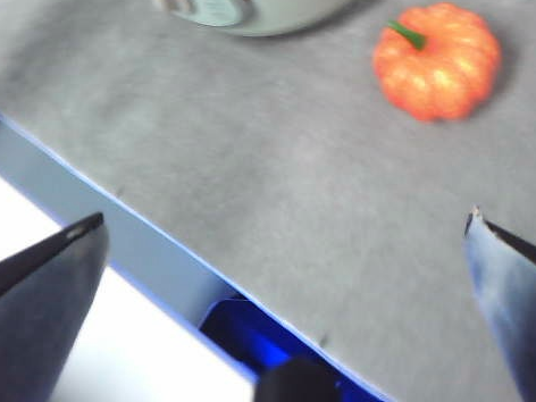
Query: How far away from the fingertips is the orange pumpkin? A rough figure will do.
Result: 0.24 m, roughly.
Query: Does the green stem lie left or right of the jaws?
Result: Should be right.
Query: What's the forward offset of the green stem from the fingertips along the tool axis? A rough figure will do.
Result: 0.23 m forward.
